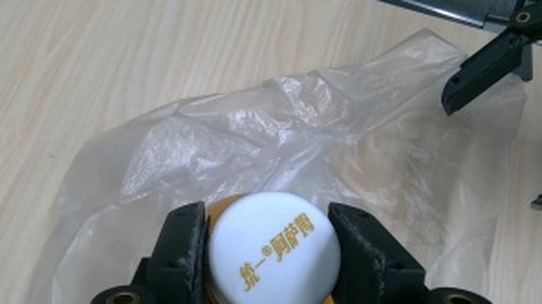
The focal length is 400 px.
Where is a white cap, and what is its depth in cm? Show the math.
Position in the image: (273, 248)
Edges: (209, 261), (339, 261)
Span in pixels = 339 − 209 = 130 px
Real span ≈ 3.0 cm
Depth = focal length × real span / span in pixels = 400 × 3.0 / 130 = 9.2 cm
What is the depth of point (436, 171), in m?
0.277
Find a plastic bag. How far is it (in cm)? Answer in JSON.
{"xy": [341, 134], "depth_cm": 28.2}
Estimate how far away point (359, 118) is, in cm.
28.7
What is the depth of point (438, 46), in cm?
26.5
